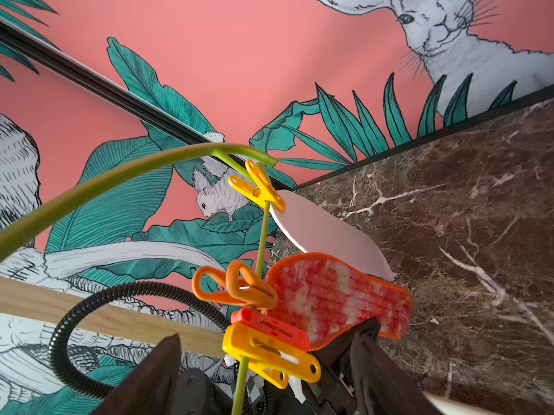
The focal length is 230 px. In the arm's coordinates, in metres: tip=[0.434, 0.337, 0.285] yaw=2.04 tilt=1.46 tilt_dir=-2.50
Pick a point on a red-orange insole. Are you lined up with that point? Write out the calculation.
Red-orange insole: at (336, 294)
Spot straight below the gripper: below the image
Error right in the image: about -0.035 m
Error up in the image: about 0.079 m
Image right, in the arm's axes = (cos(yaw), sin(yaw)) = (cos(2.04), sin(2.04)) = (-0.452, 0.892)
Image up, in the arm's axes = (-sin(yaw), cos(yaw)) = (-0.892, -0.452)
Move = error right * image right + error up * image up = -0.035 * (-0.452, 0.892) + 0.079 * (-0.892, -0.452) = (-0.055, -0.067) m
Target = tip + move = (0.434, 0.337) + (-0.055, -0.067) = (0.379, 0.270) m
Distance to move = sqrt((-0.055)^2 + (-0.067)^2) = 0.087 m
Lined up (within 0.02 m)? 0.087 >= 0.02, so no
